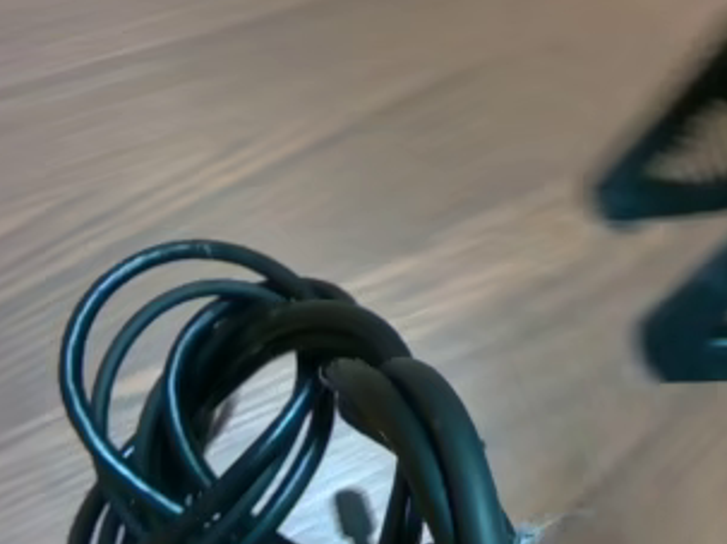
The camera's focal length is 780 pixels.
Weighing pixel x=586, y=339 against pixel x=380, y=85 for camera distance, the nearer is pixel x=586, y=339.
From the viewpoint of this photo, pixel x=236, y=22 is 57.1cm away.
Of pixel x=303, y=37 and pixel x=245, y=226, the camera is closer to pixel x=245, y=226.
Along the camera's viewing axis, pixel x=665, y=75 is 59.5cm out.
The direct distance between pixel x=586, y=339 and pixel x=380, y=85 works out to 22.9cm.
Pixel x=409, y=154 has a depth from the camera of 52.5cm.
